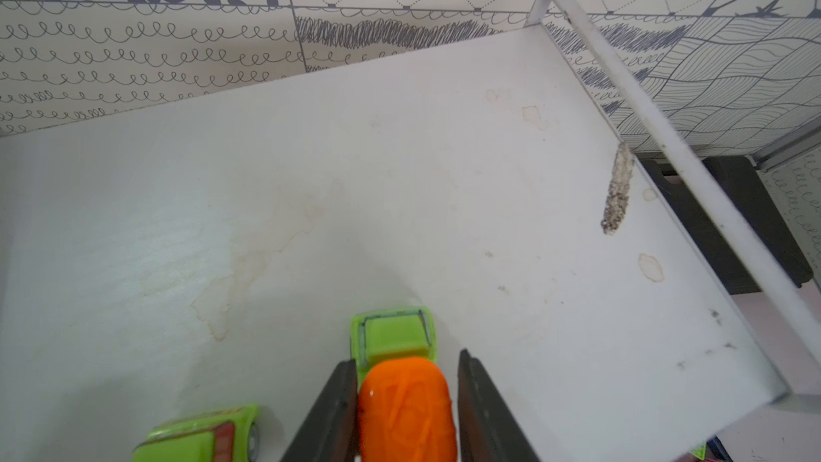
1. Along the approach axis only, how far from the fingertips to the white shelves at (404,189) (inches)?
3 inches more.
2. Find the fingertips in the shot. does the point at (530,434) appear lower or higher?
In the shot, the point at (530,434) appears lower than the fingertips.
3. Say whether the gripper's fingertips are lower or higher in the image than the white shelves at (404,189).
In the image, the gripper's fingertips appear lower than the white shelves at (404,189).
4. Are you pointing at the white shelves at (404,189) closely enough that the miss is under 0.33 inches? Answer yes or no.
No.
